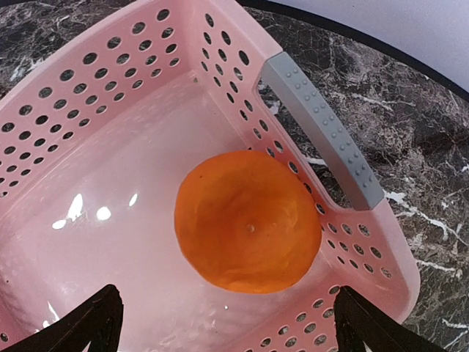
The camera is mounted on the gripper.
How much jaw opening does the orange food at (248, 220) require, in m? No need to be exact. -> I'd estimate 0.07 m.
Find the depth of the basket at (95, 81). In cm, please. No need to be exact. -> The basket at (95, 81) sits about 12 cm away.
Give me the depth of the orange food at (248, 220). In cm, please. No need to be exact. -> Somewhere near 12 cm.
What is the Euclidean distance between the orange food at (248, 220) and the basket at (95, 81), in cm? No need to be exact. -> It's about 11 cm.
